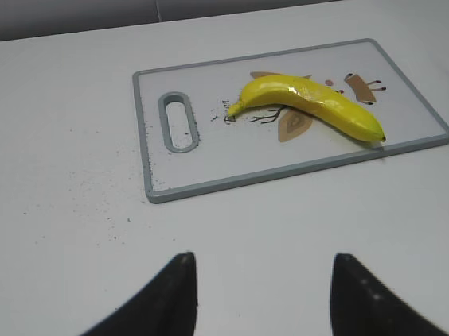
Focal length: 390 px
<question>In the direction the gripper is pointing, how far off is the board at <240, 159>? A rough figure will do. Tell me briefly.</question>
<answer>Still 0.33m.</answer>
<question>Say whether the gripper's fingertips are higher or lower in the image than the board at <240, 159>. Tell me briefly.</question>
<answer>In the image, the gripper's fingertips appear lower than the board at <240, 159>.</answer>
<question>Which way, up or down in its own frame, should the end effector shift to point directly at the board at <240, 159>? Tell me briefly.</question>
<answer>You'd move down.</answer>
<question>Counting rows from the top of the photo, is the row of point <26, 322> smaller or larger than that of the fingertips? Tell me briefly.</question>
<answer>The row number is larger for point <26, 322>.</answer>
